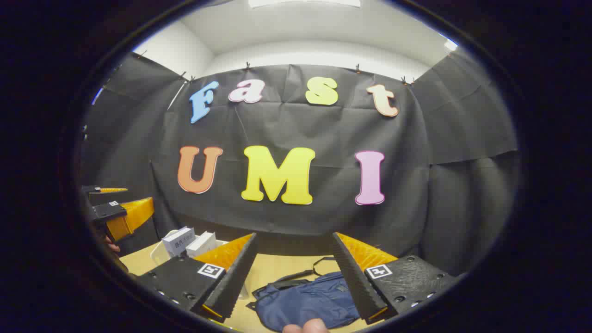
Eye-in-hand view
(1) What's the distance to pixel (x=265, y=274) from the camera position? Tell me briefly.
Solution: 58.3 cm, roughly.
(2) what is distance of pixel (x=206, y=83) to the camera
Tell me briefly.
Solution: Depth: 75.0 cm.
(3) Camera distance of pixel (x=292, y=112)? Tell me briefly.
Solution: The depth is 77.1 cm.
